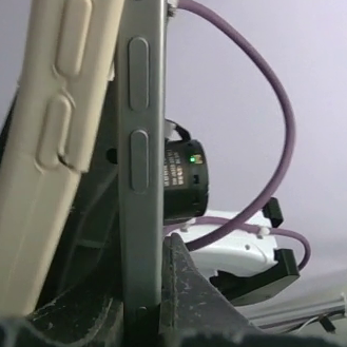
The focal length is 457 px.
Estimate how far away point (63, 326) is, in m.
0.074
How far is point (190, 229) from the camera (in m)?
0.411
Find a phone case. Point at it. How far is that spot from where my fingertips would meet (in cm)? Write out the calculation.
Where the fingertips would meet: at (152, 238), depth ≈ 14.9 cm
Phone case: at (54, 88), depth ≈ 8.0 cm
Forward = object depth − fingertip depth = 8.0 − 14.9 = -6.9 cm
Right of the fingertips ≈ -1.4 cm
Down from the fingertips ≈ -3.4 cm
Distance = √(forward² + right² + down²) = √((-6.9)² + (-1.4)² + (-3.4)²) = 7.8 cm
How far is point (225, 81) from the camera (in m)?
0.771
